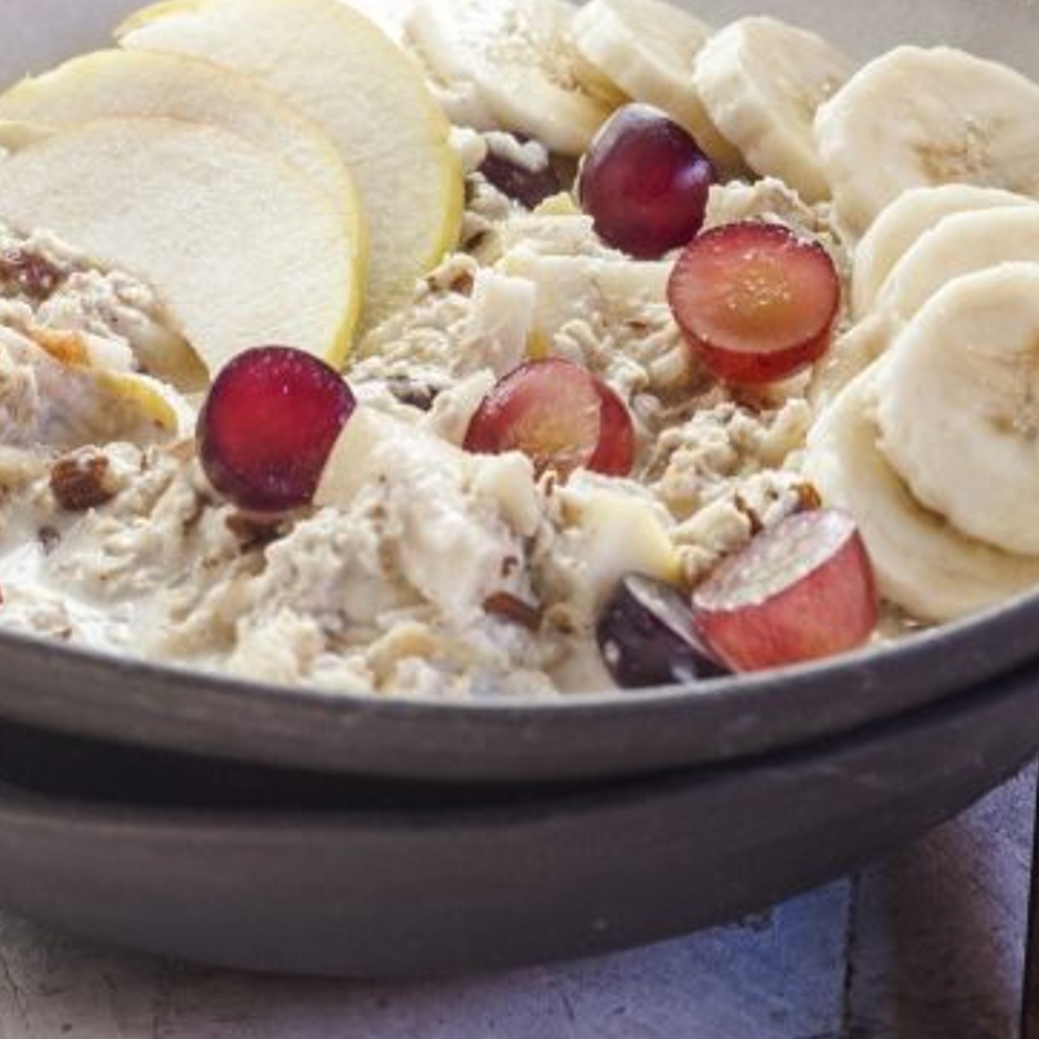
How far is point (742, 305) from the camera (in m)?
0.550
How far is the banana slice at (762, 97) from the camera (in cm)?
58.8
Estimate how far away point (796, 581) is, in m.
0.508
